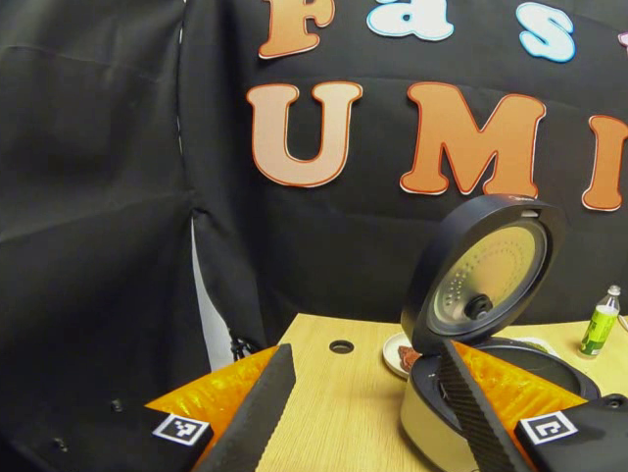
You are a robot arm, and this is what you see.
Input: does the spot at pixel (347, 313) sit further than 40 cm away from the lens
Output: Yes.
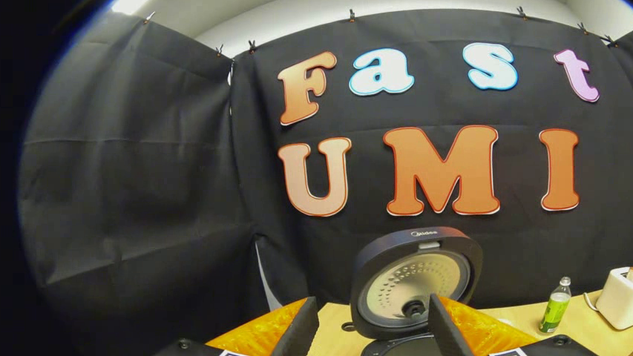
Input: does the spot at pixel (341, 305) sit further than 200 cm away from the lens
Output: No.
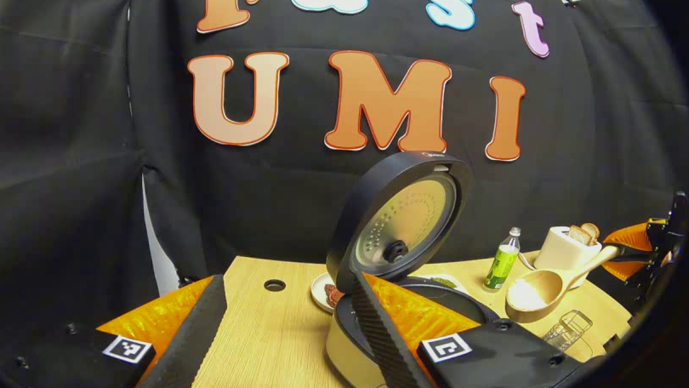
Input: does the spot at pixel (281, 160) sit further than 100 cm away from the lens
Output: No.
